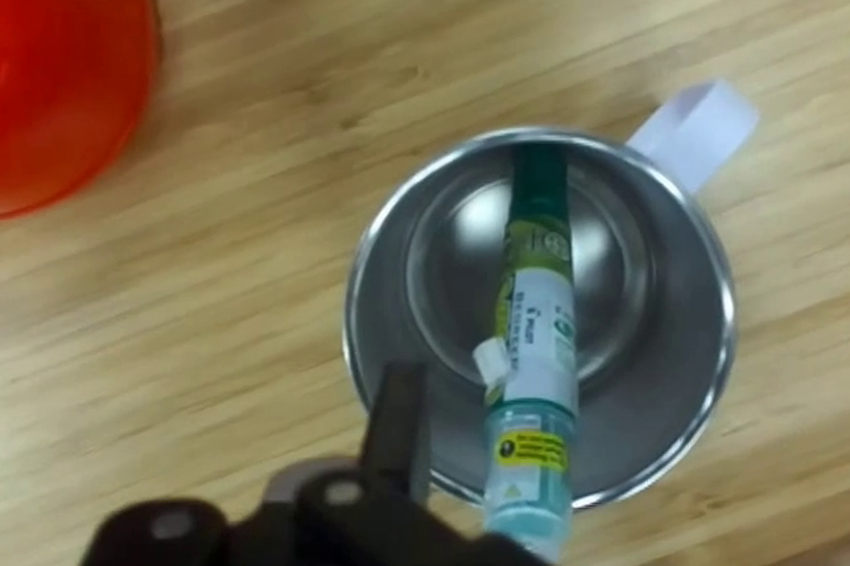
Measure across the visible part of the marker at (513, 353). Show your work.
Actual size ≈ 2.4 cm
Opposite edges: (474, 355), (576, 352)
Size in the image = sqrt((576 - 474)^2 + (355 - 352)^2) = 102 px
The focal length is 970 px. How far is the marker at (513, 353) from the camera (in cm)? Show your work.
Depth = focal length * actual size / size in the image = 970 * 2.4 / 102 = 22.8 cm
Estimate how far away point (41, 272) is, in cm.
30.8
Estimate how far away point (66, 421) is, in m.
0.315
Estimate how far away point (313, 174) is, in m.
0.305
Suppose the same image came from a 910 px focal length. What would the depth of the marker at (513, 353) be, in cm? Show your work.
Depth = focal length * actual size / size in the image = 910 * 2.4 / 102 = 21.4 cm
